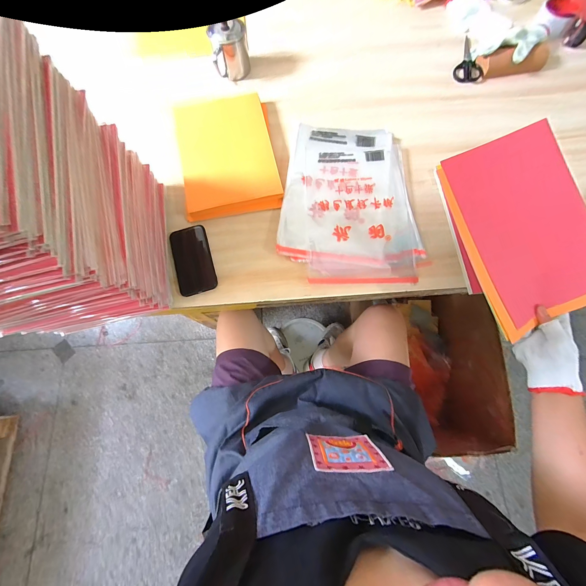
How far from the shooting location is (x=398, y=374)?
584mm

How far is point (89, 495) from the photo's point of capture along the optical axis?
3.696 feet

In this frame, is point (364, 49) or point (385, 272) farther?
point (364, 49)

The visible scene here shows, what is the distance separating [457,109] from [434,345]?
84.3 cm

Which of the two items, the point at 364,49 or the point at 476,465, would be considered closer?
the point at 364,49

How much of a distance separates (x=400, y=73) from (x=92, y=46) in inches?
34.37

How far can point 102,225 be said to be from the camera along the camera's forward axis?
352 millimetres

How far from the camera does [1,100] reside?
0.831 feet

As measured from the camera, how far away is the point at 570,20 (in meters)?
0.720

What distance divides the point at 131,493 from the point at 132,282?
1228 millimetres

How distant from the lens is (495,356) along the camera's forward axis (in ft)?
2.783

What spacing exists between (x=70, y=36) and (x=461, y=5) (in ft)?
3.358

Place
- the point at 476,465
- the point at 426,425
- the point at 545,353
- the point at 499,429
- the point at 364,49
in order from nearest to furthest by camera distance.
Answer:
the point at 545,353 → the point at 426,425 → the point at 499,429 → the point at 364,49 → the point at 476,465

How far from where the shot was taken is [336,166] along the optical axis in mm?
625

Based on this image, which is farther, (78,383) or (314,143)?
(78,383)

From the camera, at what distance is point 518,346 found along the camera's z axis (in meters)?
0.469

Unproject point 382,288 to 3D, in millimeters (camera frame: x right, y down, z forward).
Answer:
(179, -10, 546)

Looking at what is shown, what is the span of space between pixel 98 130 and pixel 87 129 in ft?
0.131

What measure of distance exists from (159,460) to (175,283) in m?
1.019

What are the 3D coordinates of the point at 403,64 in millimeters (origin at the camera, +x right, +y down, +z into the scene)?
(355, -738, 877)

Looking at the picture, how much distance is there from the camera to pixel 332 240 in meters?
0.572

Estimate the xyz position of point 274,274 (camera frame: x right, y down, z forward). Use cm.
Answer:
(-3.8, -3.8, 56.2)

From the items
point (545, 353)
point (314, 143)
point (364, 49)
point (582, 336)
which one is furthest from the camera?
point (582, 336)
